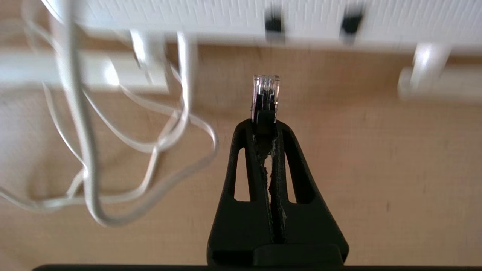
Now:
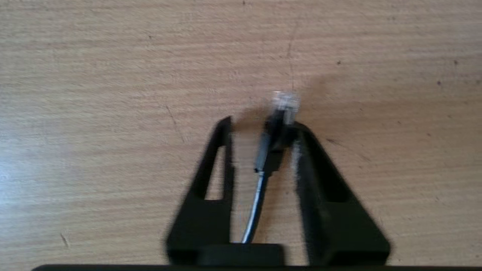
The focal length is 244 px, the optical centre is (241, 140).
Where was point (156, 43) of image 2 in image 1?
[155, 231]
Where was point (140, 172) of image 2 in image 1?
out of view
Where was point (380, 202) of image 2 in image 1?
out of view
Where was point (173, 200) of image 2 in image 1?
out of view
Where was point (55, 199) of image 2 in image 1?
out of view
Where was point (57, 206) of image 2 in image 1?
out of view
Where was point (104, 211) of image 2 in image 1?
out of view
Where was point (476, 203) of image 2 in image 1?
out of view
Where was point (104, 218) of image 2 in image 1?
out of view
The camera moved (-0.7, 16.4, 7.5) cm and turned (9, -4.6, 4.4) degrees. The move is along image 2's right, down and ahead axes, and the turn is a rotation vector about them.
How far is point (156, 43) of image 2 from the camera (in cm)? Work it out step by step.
In image 1: (155, 231)
Lens distortion: small
Corrected for the turn = (155, 231) rotated by (-9, 4.6, -4.4) degrees = (180, 281)
Parallax in y = 281 - 43 = 238 px
Pixels from centre = 281 - 140 = 141 px
Depth = (focal length × move down - pixels from centre × move ahead) / parallax = (244 × 16.4 - 141 × 7.5) / 238 = (4001.6 - 1057.5) / 238 = 2944.1 / 238 = 12.4 cm
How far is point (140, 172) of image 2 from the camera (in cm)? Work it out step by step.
In image 1: out of view, so can't triangulate
Estimated depth ≈ 14.0 cm
